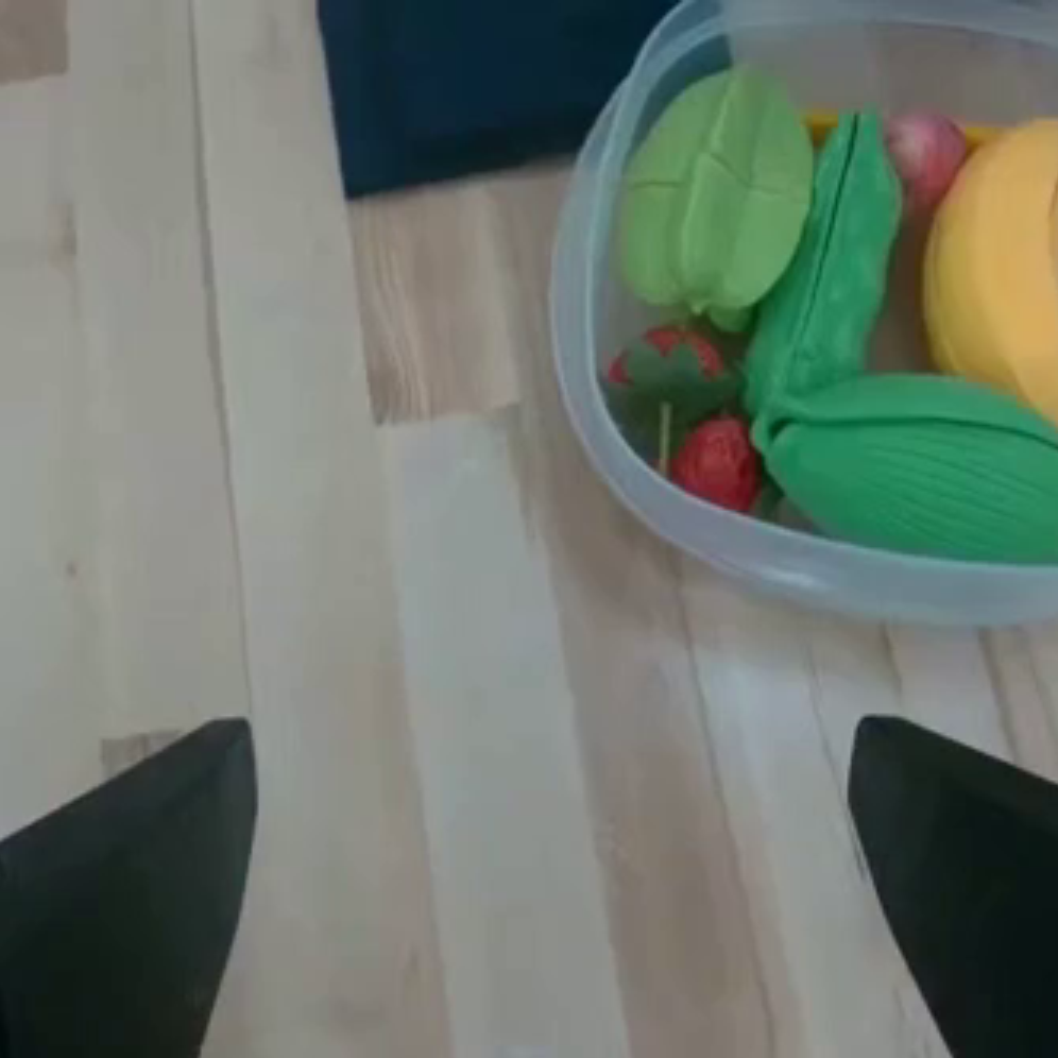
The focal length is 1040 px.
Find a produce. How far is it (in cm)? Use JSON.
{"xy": [715, 205], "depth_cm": 26.8}
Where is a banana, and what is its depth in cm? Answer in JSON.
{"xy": [999, 313], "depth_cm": 26.7}
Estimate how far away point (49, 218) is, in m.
0.335
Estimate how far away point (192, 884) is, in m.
0.086
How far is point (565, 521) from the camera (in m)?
0.298
